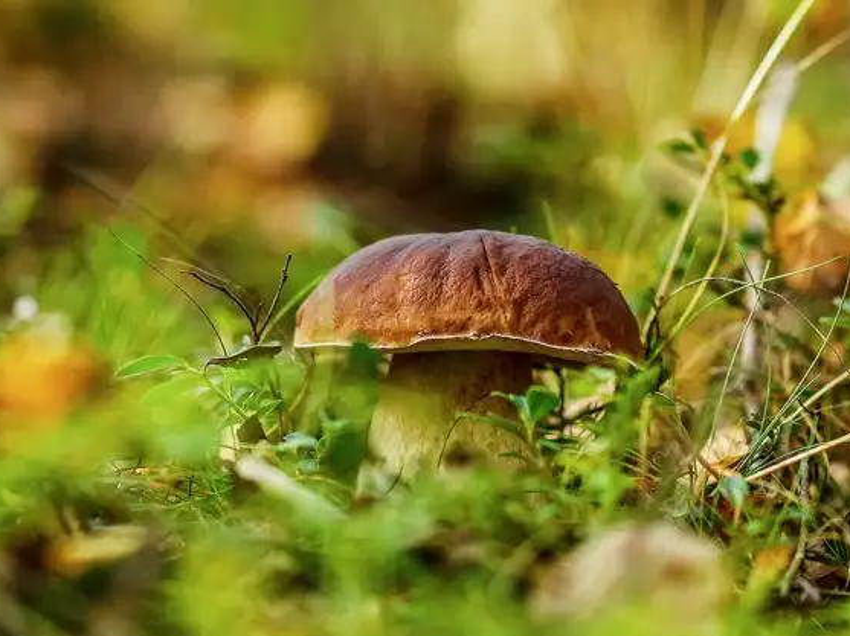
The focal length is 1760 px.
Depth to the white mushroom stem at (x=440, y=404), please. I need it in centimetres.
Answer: 49.3
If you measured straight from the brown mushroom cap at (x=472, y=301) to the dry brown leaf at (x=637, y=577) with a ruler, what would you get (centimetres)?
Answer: 11.3
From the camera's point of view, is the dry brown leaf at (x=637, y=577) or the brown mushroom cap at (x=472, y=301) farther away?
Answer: brown mushroom cap
